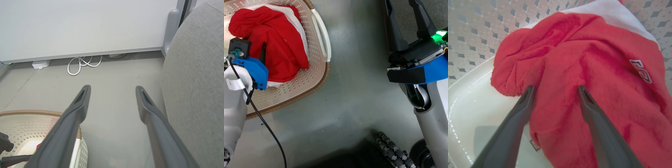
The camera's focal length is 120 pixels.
<question>What's the distance from my viewpoint to the seat at pixel 217,82?</question>
<answer>0.121 m</answer>
<question>Answer this for the image: the surface at 101,134 closer to the camera than the surface at 196,77? Answer yes or no.</question>
<answer>no</answer>
<question>Report the depth value at the surface at 66,63.</question>
<answer>0.692 m</answer>
<question>What is the depth value of the surface at 208,67?</question>
<answer>0.137 m</answer>
<question>What depth does the camera see the surface at 119,90 at?</question>
<answer>0.505 m</answer>
